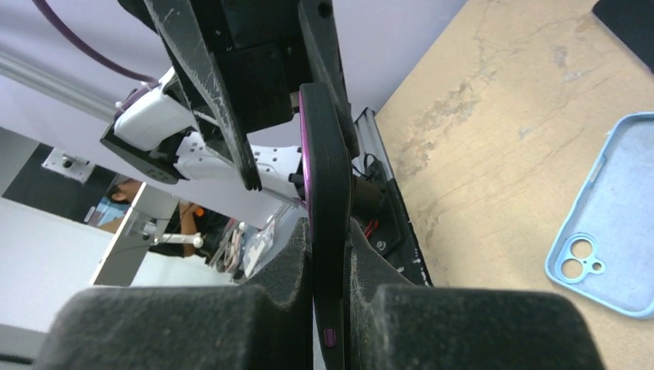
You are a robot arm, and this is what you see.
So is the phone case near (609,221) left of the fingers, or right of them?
right
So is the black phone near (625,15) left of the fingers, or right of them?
right
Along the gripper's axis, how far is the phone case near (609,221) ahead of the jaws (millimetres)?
about 59 millimetres
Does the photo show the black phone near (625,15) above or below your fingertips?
above
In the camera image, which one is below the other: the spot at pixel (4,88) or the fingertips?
the fingertips
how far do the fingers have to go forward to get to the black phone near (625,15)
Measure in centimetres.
about 23.7 centimetres
